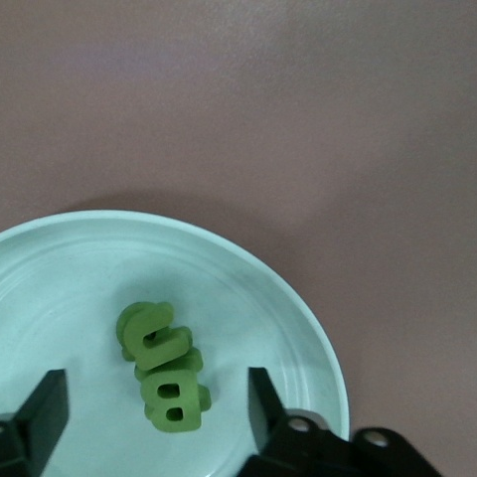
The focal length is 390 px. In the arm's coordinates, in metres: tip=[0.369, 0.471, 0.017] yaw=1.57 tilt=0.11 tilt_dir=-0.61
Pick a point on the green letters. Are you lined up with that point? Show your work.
Green letters: at (164, 378)
Going straight down, the gripper lands at: (157, 379)
Gap right in the image ≈ 0.003 m
Gap up in the image ≈ 0.001 m
Image right, in the arm's axes = (cos(yaw), sin(yaw)) = (cos(1.57), sin(1.57)) = (0.001, 1.000)
Image up, in the arm's axes = (-sin(yaw), cos(yaw)) = (-1.000, 0.001)
Move = gap right × image right + gap up × image up = 0.003 × (0.001, 1.000) + 0.001 × (-1.000, 0.001) = (-0.001, 0.003) m
New position = tip + move = (0.369, 0.471) + (-0.001, 0.003) = (0.368, 0.474) m
Distance to move = √((-0.001)² + 0.003²) = 0.003 m
Lined up (within 0.02 m)? 0.003 < 0.02, so yes
